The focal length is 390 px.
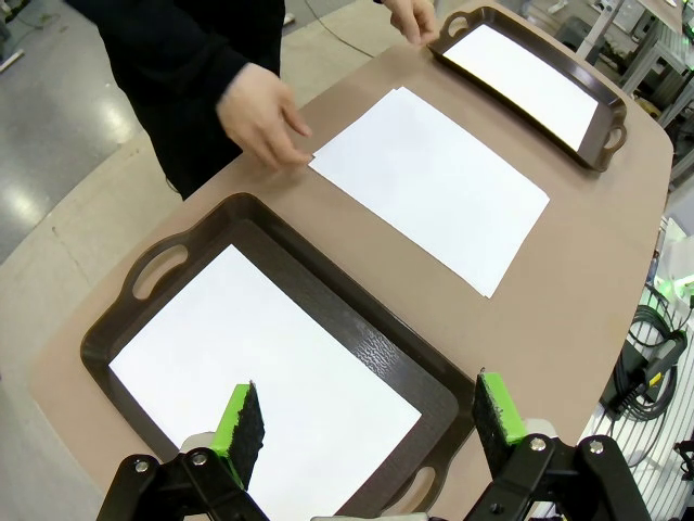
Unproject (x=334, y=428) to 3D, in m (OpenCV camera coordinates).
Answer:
(-0.010, 0.176, 0.398)

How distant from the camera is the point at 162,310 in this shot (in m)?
0.422

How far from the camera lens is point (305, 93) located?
1.624 metres

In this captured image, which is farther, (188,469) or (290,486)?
(290,486)

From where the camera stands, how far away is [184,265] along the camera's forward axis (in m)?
0.445

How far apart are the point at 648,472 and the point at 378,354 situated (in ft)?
2.183

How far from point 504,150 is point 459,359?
342 mm

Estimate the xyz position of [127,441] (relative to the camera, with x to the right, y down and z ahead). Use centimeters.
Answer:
(-24.7, 20.2, 36.8)

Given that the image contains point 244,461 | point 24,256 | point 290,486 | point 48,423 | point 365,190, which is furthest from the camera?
point 24,256

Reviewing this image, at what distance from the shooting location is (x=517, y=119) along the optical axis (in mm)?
601

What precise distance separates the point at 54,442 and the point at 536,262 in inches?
62.75

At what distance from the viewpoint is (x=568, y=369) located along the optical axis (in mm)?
451

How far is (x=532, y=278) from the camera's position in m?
0.493

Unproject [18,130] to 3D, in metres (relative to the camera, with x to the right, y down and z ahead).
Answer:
(-1.742, -0.714, 1.485)

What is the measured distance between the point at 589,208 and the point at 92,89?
7.156 ft

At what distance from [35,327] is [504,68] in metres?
1.739

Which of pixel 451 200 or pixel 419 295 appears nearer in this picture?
pixel 419 295

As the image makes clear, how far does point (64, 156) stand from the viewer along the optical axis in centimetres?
145.4

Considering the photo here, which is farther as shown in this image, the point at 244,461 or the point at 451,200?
the point at 451,200

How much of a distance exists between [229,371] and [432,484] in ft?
0.830

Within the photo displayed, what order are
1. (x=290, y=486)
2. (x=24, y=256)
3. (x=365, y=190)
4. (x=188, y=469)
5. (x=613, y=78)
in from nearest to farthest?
(x=188, y=469)
(x=290, y=486)
(x=365, y=190)
(x=24, y=256)
(x=613, y=78)

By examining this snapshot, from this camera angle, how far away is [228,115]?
404mm

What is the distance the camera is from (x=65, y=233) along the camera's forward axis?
1.338 m
